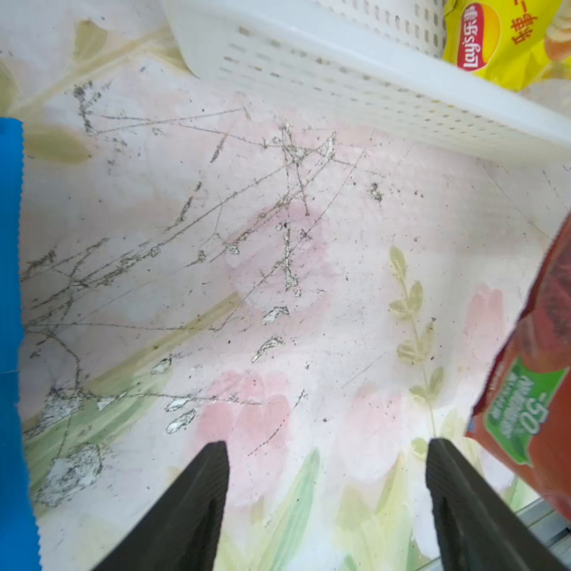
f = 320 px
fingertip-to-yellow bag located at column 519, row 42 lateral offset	12.7 centimetres right
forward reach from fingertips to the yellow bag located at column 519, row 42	19.5 centimetres
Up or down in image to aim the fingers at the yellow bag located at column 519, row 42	up
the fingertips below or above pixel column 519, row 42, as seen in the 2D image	below
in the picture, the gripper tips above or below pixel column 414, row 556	above
